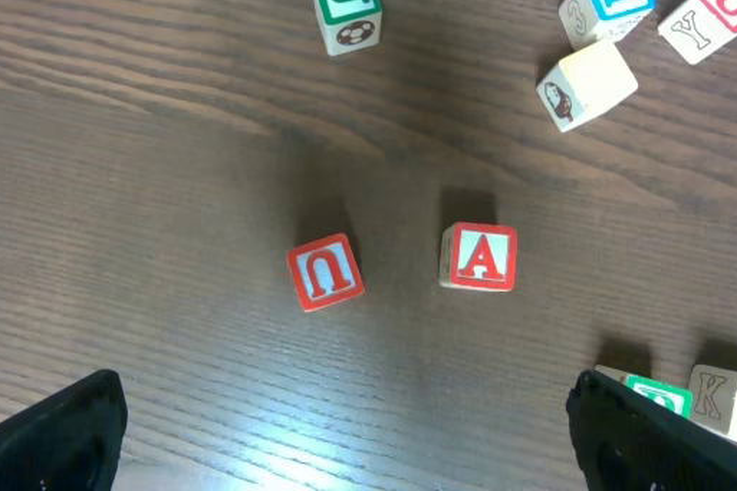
sideways + vertical offset from gripper axis to the blue-lettered cube near (608, 2)
The offset is 134mm right and 74mm up.
Estimate the left/right move needed to align the gripper with the block near (321, 260).
9mm left, more or less.
how far is the block near (321, 260) in front of gripper along the direction its pointing
I'd say 120mm.
What's the distance from my viewpoint to the blue-lettered cube near (608, 2)?
I'd say 232mm.
